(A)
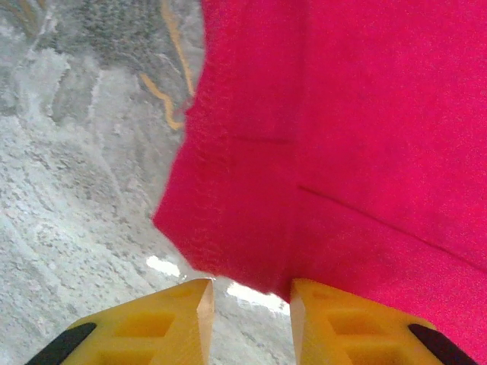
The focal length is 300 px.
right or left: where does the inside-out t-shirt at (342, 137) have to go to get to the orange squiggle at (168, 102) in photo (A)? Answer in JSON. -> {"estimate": "left"}
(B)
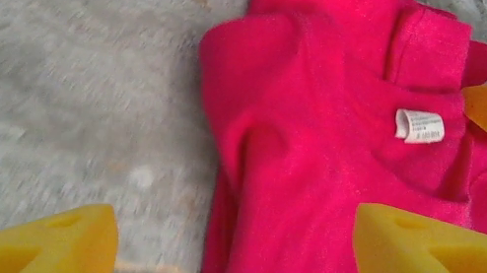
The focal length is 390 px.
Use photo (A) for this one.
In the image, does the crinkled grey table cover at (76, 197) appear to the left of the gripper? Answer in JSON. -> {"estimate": true}
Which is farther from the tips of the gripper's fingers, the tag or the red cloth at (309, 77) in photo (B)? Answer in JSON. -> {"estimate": "tag"}
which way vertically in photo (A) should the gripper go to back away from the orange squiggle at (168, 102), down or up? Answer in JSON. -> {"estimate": "down"}
